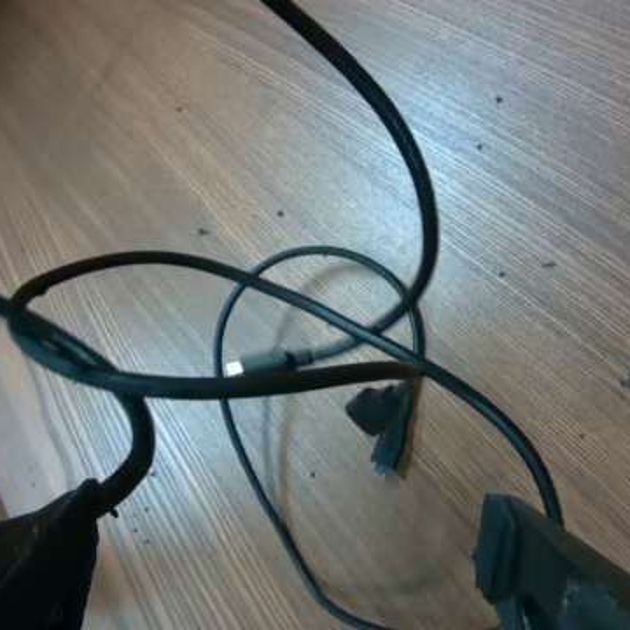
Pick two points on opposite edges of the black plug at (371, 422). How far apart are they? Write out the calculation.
Real size ≈ 3.4 cm
Opposite edges: (352, 419), (407, 430)
Size in pixels = √((407 − 352)² + (430 − 419)²) = 56 px
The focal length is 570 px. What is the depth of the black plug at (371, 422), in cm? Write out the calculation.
Distance from the camera = focal length × real size / size in pixels = 570 × 3.4 / 56 = 34.6 cm
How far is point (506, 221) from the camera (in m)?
0.321
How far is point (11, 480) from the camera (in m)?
0.522
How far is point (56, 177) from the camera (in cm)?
56.1
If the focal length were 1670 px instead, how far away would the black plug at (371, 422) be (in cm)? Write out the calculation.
Distance from the camera = focal length × real size / size in pixels = 1670 × 3.4 / 56 = 101.4 cm
